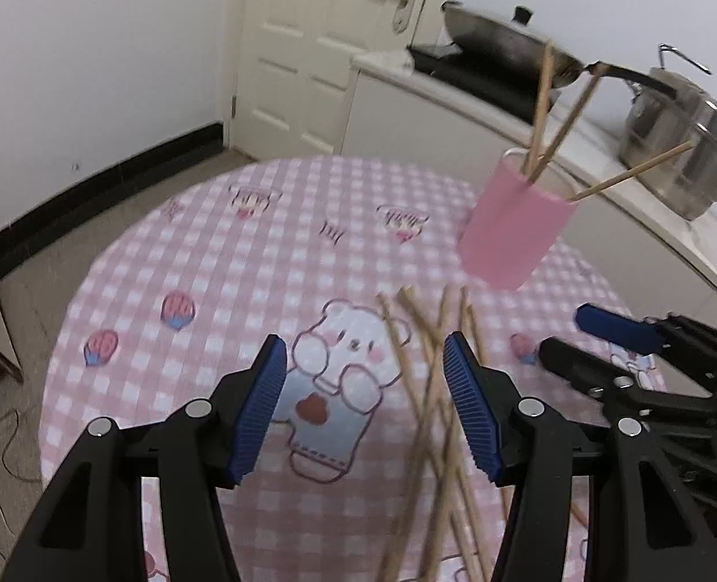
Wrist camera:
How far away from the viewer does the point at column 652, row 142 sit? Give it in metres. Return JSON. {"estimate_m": 0.444}
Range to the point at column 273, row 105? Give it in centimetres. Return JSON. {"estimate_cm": 133.4}
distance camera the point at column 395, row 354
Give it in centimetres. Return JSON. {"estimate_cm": 25.0}
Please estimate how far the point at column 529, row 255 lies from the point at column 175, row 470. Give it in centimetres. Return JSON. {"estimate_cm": 30.1}
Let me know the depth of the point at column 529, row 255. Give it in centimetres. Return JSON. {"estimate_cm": 28.4}
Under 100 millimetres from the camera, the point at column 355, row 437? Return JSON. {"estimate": false}
